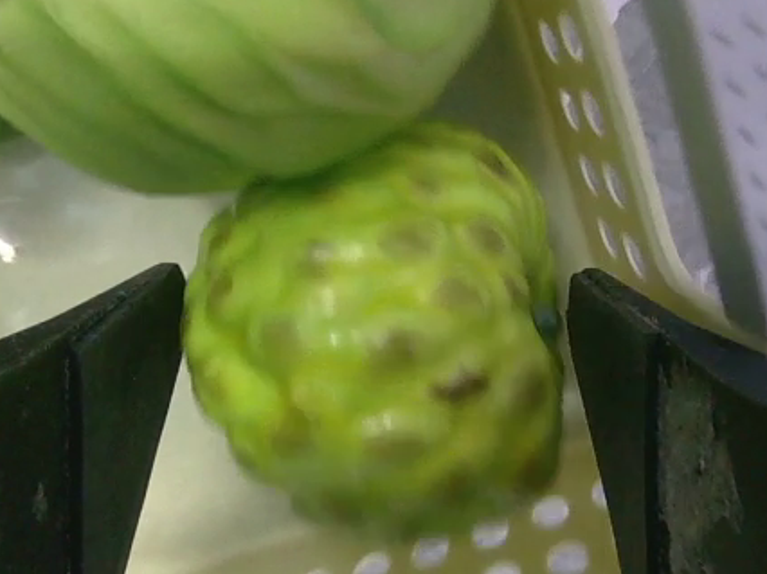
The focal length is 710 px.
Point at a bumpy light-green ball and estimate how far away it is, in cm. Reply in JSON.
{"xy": [377, 322], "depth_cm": 9.8}
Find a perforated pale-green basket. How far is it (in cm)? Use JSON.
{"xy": [607, 200], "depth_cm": 13.8}
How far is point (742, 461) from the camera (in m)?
0.07
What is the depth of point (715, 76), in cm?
8.6
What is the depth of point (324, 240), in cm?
10.5
